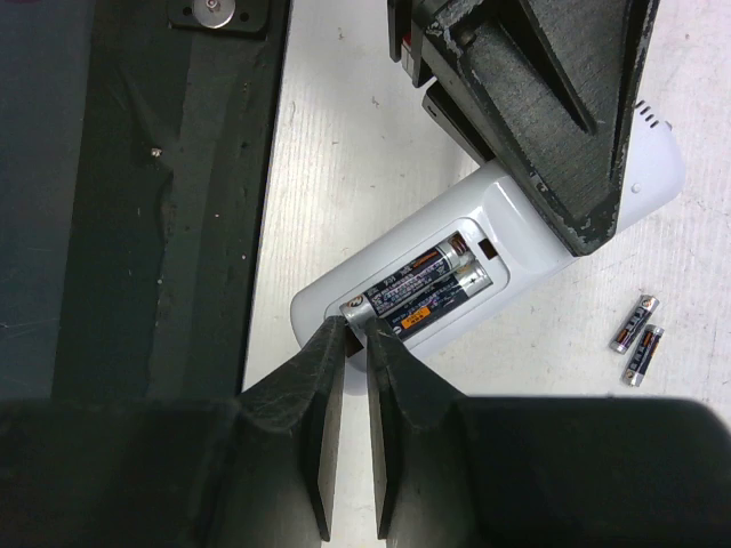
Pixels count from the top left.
**Horizontally speaking, is the dark base plate at (137,171) right of the tool tip? Write 1 for yes and 0 for no.**
0

**I'm aiming for the white oblong plastic remote control at (524,246): left or right from here?**
right

**Estimate the distance between the camera and the white oblong plastic remote control at (524,246). [centimetres] Roughly is fine. Just the number.**
14

